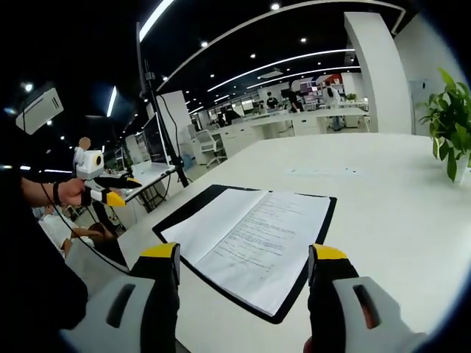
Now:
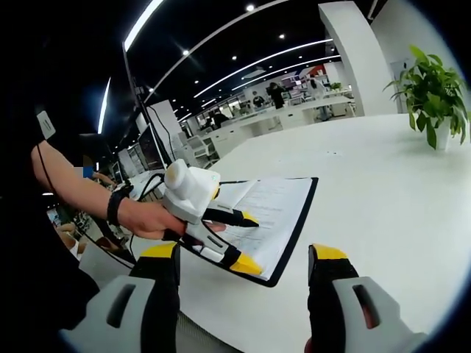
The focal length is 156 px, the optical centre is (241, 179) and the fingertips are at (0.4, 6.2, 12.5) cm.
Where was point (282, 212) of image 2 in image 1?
[296, 237]
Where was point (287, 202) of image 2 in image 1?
[301, 224]
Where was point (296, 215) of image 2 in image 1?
[311, 242]
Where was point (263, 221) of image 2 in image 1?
[273, 245]
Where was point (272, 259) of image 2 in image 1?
[280, 295]
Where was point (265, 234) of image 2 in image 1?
[274, 262]
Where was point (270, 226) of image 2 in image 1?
[281, 251]
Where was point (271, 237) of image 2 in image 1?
[281, 266]
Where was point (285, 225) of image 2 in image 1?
[297, 253]
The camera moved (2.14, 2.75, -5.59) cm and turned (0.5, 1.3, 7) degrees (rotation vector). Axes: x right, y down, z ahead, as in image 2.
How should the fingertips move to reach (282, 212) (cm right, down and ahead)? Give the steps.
Same point in image 1: (296, 237)
Lens distortion: too large to triangulate
Depth by eye ≈ 33.6 cm
Right of the camera ≈ 9.3 cm
Down from the camera ≈ 7.4 cm
Offset = (right, down, depth) − fingertips = (9.3, 7.4, 33.6) − (0.4, 6.2, 12.5) = (8.9, 1.2, 21.1) cm
Between the fingers? no
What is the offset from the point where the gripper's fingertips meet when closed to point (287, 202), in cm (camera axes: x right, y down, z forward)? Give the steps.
Same point in image 1: (301, 224)
Lens distortion: too large to triangulate
Depth by eye ≈ 36.2 cm
Right of the camera ≈ 11.0 cm
Down from the camera ≈ 5.5 cm
Offset = (right, down, depth) − fingertips = (11.0, 5.5, 36.2) − (0.4, 6.2, 12.5) = (10.6, -0.7, 23.7) cm
Between the fingers? no
